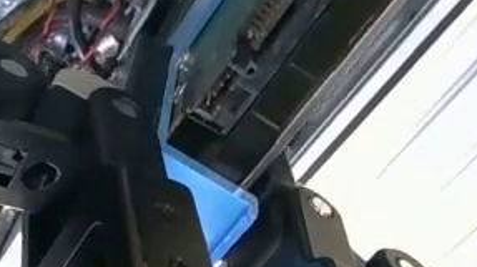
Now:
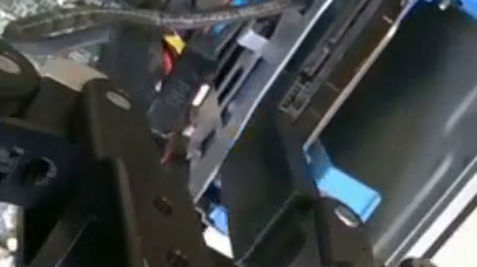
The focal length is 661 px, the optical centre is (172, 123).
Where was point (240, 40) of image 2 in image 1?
out of view
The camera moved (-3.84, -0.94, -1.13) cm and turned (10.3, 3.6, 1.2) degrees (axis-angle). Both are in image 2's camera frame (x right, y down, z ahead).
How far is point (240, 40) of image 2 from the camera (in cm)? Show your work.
In image 1: out of view, so can't triangulate
Depth by eye ≈ 26.5 cm
